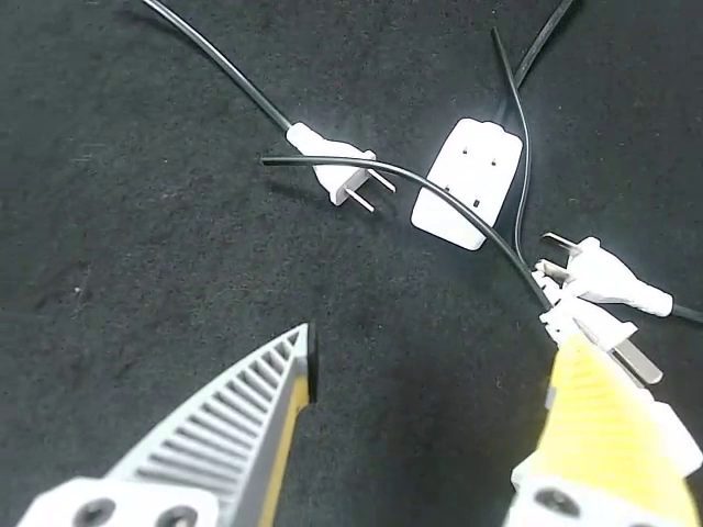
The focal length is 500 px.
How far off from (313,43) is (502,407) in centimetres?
17.9

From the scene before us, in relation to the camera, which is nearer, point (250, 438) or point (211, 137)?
point (250, 438)

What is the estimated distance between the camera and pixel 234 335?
18.4 centimetres

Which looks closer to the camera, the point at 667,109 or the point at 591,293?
the point at 591,293

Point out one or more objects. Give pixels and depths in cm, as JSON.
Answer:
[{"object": "white outlet socket", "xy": [467, 182], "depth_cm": 18.6}]

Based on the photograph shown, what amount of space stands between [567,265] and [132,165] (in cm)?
18.2

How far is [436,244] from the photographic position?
200mm

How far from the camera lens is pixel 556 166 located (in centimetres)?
21.4

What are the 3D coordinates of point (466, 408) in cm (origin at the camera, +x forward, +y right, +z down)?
(17.6, 4.4, 5.3)

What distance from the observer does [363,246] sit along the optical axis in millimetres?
199

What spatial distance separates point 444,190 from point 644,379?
0.091m

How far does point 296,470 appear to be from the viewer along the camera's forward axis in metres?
0.168

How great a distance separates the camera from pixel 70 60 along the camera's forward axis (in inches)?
9.08

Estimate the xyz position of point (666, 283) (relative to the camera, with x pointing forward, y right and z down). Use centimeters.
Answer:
(19.5, 12.7, 1.0)

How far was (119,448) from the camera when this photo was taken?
17.0cm

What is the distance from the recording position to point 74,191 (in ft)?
0.675

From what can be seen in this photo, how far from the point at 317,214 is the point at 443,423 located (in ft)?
0.303
